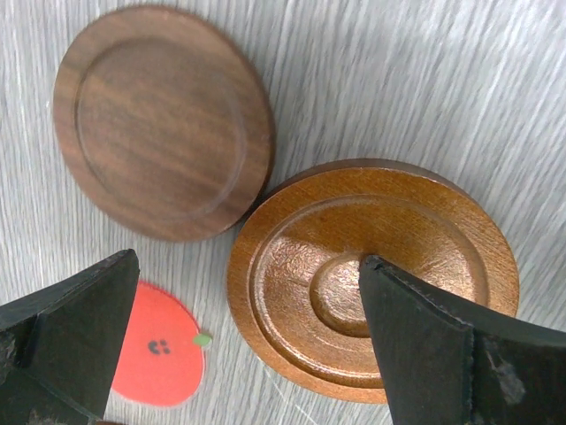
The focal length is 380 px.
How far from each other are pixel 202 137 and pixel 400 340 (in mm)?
94

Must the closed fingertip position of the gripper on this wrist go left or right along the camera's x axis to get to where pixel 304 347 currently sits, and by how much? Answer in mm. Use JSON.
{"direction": "right", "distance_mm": 24}

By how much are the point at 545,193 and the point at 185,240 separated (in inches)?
5.23

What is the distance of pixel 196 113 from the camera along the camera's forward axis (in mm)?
137

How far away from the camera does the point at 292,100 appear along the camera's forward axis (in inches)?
5.34

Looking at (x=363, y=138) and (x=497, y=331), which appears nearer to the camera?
(x=497, y=331)

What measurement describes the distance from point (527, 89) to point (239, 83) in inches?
3.58

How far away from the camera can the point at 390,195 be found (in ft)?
0.437

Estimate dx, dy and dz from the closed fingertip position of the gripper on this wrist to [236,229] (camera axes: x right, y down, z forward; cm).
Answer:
(-0.5, -1.3, 1.2)

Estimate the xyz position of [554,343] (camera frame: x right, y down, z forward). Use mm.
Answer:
(45, 22, 66)

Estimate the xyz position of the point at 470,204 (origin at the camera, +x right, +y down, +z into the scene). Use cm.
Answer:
(6.1, -0.2, 12.9)

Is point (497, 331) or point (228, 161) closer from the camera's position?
point (497, 331)

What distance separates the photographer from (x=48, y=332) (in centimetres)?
8.2

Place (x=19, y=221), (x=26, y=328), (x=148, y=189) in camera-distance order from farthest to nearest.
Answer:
(x=19, y=221), (x=148, y=189), (x=26, y=328)

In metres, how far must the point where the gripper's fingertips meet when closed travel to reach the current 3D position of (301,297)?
0.028

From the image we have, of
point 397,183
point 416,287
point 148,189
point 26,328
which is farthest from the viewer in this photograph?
point 148,189

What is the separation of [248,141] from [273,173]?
0.018 m

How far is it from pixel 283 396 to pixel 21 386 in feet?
0.477

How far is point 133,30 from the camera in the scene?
128 mm

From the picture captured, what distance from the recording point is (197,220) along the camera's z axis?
15.3 centimetres

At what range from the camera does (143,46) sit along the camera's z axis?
13.0cm

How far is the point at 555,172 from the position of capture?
0.132m

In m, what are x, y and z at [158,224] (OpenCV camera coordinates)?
(-0.052, 0.005, 0.157)

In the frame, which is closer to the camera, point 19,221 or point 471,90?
point 471,90

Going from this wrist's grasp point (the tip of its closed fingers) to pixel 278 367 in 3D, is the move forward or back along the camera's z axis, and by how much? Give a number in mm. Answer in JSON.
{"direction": "forward", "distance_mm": 22}

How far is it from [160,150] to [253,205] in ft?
0.137

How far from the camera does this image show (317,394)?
7.49 inches
